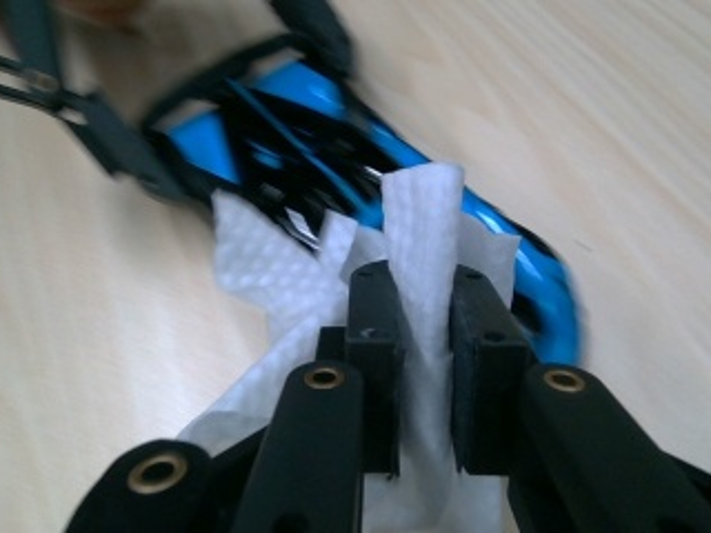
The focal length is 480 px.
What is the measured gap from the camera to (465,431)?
7.5 cm

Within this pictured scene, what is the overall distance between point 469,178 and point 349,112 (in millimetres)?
47

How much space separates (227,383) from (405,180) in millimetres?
79

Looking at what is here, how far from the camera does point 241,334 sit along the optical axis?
144 millimetres

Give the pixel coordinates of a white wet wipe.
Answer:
(385,254)

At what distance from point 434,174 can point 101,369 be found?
113mm

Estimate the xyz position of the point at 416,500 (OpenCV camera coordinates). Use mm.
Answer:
(11, 41, 84)

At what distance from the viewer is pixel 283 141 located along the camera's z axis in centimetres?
14.7

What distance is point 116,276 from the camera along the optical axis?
157 millimetres

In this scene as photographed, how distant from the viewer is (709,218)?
150mm

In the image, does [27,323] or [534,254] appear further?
[27,323]

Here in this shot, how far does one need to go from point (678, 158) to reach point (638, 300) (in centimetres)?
5.9

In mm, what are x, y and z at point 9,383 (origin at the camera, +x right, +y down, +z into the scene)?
(-101, 34, 142)

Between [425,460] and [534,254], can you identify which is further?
[534,254]

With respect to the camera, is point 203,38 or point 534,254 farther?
point 203,38

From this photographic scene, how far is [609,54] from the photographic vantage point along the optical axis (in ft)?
0.623

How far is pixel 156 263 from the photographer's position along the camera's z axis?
6.24 inches

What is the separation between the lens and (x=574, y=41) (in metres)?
0.195
